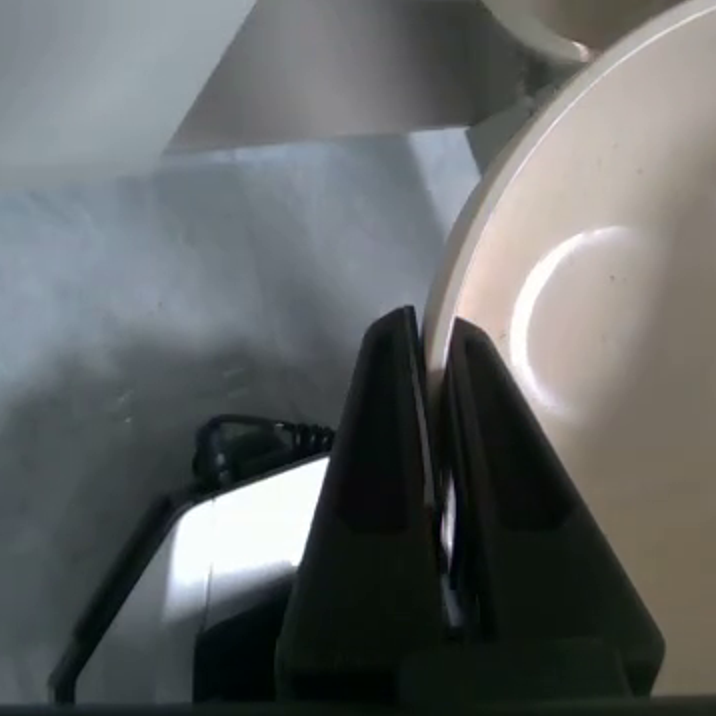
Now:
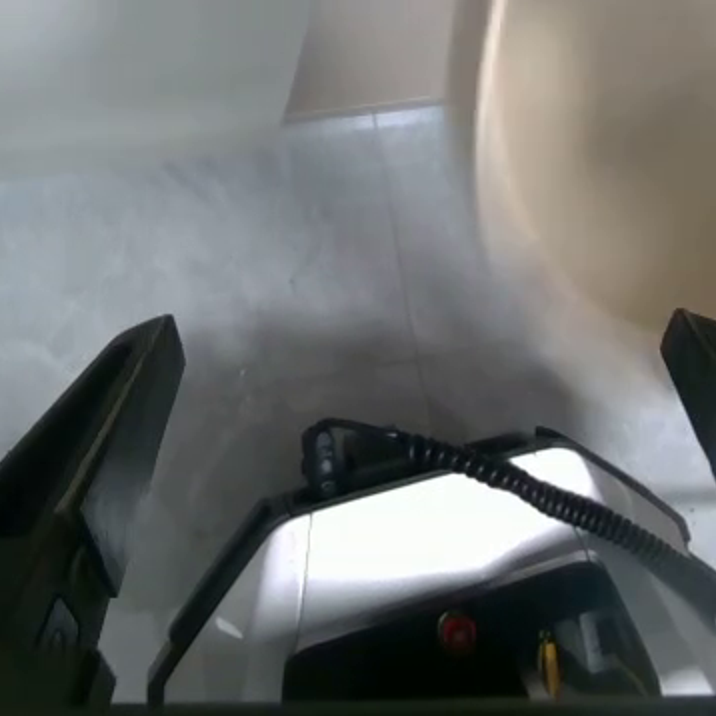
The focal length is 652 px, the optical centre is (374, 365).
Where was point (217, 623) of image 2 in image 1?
[128, 612]
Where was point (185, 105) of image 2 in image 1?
[90, 134]
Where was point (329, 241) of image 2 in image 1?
[194, 264]
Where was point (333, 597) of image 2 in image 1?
[233, 576]
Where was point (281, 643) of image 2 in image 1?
[190, 623]
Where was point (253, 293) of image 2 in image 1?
[122, 314]
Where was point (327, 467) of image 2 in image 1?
[220, 459]
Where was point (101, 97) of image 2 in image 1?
[21, 124]
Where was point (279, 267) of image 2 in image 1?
[147, 289]
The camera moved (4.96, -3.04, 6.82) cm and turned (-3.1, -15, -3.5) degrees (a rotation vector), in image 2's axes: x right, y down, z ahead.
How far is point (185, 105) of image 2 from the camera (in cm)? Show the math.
Same point in image 1: (90, 134)
Lens distortion: small
With the camera's turn undone = (90, 134) rotated by (3.1, 15, 3.5) degrees = (287, 100)
Disparity in x = 287 - 185 = 102 px
Pixels from centre = 287 - 374 = -87 px
Depth = (focal length × move right - pixels from centre × move ahead) / disparity = (652 × 4.96 - (-87) × 6.82) / 102 = (3233.92 - (-593.34)) / 102 = 3827.26 / 102 = 37.5 cm
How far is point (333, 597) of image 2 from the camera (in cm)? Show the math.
Same point in image 1: (233, 576)
Lens distortion: small
With the camera's turn undone = (233, 576) rotated by (3.1, 15, 3.5) degrees = (396, 530)
Disparity in y = 530 - 597 = -67 px
Pixels from centre = 530 - 365 = 165 px
Depth = (focal length × move down - pixels from centre × move ahead) / disparity = (652 × (-3.04) - 165 × 6.82) / (-67) = (-1982.08 - 1125.3) / (-67) = -3107.38 / (-67) = 46.4 cm
